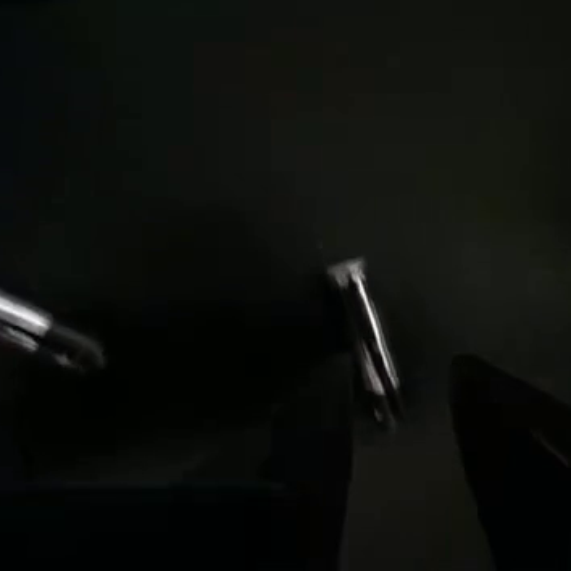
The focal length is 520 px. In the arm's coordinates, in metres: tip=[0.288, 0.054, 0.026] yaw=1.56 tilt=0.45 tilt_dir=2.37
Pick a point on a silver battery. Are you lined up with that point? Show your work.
Silver battery: at (365, 339)
Spot straight below the gripper: (365, 360)
Error right in the picture: about 0.000 m
Error up in the picture: about 0.005 m
Picture right, in the arm's axes = (cos(yaw), sin(yaw)) = (cos(1.56), sin(1.56)) = (0.011, 1.000)
Picture up, in the arm's axes = (-sin(yaw), cos(yaw)) = (-1.000, 0.011)
Move = error right * picture right + error up * picture up = 0.000 * (0.011, 1.000) + 0.005 * (-1.000, 0.011) = (-0.005, 0.000) m
Goal = tip + move = (0.288, 0.054) + (-0.005, 0.000) = (0.283, 0.054) m
Length of the move = sqrt((-0.005)^2 + 0.000^2) = 0.005 m
Lined up (within 0.02 m)? 0.005 < 0.02, so yes
